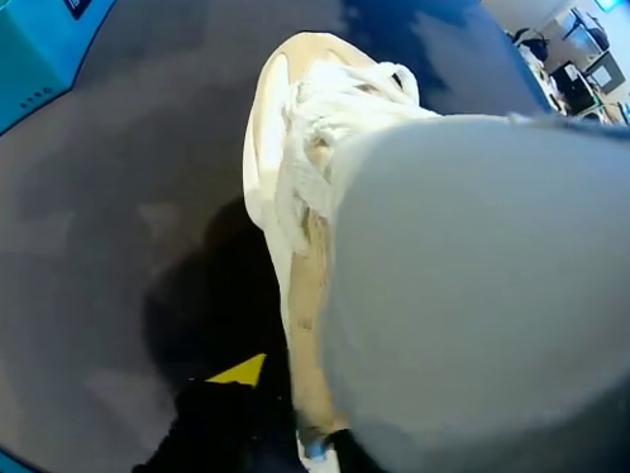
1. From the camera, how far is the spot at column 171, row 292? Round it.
14 cm
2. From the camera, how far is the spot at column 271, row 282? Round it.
16 cm
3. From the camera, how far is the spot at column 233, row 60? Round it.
18 cm
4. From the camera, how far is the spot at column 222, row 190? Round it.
16 cm
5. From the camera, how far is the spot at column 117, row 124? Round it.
15 cm
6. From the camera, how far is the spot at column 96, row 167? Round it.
15 cm
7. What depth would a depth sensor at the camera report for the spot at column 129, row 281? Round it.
14 cm
